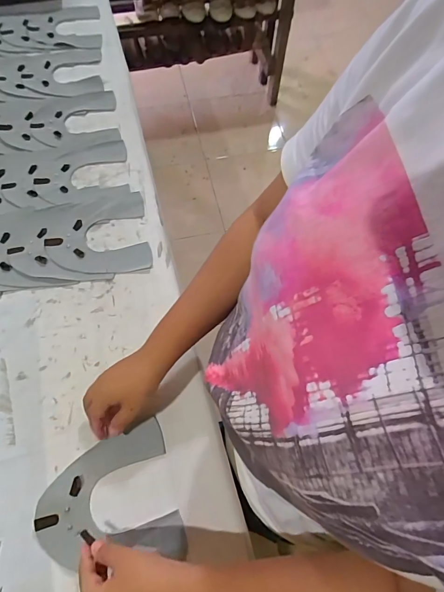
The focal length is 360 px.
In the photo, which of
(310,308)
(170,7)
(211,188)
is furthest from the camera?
(211,188)

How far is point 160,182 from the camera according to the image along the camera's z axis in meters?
1.617

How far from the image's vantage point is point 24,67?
777 mm

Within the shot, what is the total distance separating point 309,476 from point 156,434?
0.316 meters

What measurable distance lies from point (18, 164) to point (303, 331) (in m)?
0.664

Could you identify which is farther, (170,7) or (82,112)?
(170,7)

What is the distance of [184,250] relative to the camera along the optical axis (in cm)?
146.0

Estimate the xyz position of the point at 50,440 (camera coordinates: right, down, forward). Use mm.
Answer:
(-224, 189, 470)

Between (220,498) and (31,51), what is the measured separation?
0.966 meters

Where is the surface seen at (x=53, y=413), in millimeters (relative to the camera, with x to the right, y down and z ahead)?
(-225, 157, 484)

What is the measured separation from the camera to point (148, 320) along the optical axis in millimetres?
542

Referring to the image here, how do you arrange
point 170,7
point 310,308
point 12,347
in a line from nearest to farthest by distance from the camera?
point 310,308
point 12,347
point 170,7

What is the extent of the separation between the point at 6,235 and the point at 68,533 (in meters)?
0.451

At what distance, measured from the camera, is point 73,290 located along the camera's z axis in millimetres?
562

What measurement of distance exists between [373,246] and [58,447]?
45.8cm

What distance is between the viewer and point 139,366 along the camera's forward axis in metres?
0.433

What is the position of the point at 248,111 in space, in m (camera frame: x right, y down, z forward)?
(0.133, -0.936, 1.827)

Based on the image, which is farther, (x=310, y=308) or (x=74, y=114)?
(x=74, y=114)

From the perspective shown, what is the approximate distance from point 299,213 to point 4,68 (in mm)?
867

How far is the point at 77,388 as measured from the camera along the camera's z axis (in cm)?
49.8

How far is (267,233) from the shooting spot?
0.250 meters

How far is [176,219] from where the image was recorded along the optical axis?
164.4cm
